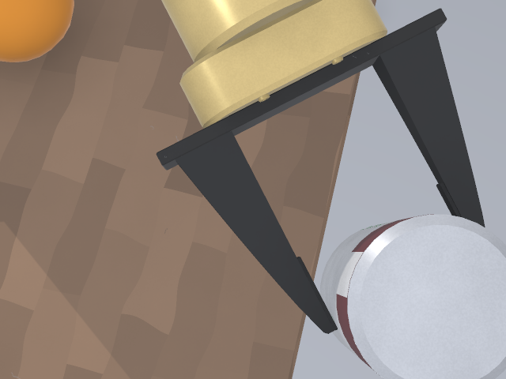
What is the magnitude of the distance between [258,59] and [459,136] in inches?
3.57

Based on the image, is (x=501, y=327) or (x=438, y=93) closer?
(x=501, y=327)

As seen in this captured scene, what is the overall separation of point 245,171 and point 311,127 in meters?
0.155

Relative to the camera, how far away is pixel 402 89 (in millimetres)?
394

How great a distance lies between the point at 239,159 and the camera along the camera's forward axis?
0.390 metres

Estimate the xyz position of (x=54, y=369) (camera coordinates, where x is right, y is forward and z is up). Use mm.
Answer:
(-101, 479, -91)

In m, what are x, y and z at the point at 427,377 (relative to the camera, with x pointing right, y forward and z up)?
(0.062, 0.334, -0.066)

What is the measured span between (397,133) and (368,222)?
0.149m

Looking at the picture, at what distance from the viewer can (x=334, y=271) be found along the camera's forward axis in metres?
0.406

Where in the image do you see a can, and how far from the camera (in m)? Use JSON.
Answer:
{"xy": [421, 298], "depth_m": 0.336}

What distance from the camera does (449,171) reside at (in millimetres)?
395

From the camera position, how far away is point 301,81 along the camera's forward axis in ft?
1.282

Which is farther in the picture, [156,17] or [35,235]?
[156,17]

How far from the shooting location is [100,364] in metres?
0.481

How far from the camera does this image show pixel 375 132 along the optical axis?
1375mm

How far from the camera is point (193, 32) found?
0.386m

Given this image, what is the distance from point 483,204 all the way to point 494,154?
3.22 inches

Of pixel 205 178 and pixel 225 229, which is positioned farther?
pixel 225 229
